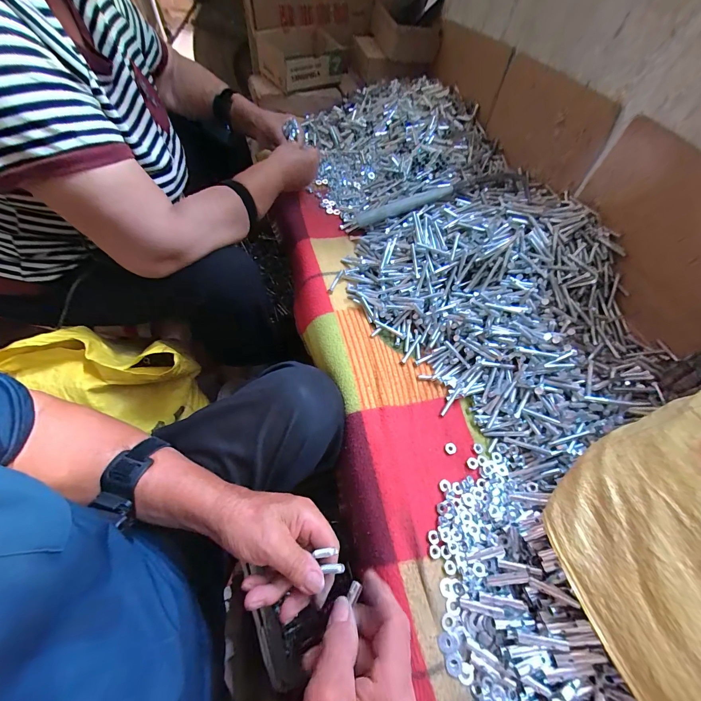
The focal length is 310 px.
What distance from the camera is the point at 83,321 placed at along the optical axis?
616 millimetres

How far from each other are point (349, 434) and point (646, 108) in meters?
0.596

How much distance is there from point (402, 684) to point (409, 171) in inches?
28.61

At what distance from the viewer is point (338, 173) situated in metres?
0.703

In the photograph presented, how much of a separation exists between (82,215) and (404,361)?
477 mm

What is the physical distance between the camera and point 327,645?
24.2 cm

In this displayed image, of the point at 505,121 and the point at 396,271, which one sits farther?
the point at 505,121

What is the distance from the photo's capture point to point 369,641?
10.48 inches

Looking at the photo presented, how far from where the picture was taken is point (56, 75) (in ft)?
1.095

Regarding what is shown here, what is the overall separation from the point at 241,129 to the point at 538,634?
39.90 inches

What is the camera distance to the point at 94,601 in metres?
0.227

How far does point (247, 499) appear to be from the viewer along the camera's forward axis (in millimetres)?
308

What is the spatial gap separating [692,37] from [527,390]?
17.74 inches

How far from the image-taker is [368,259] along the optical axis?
569 millimetres

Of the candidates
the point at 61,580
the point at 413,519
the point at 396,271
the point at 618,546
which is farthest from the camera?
the point at 396,271

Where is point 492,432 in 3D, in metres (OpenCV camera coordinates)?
(0.201, 0.116, 0.438)

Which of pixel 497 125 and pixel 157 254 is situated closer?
pixel 157 254

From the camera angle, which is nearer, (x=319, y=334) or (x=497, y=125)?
(x=319, y=334)

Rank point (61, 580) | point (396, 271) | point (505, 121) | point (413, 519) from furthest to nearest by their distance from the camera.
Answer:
1. point (505, 121)
2. point (396, 271)
3. point (413, 519)
4. point (61, 580)

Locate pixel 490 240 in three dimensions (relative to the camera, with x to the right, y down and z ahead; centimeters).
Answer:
(22.4, -17.5, 49.3)

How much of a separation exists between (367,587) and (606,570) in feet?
0.722

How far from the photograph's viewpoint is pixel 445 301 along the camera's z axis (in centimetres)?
51.2

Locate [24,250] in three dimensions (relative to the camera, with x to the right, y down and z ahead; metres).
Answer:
(-0.504, -0.154, 0.476)
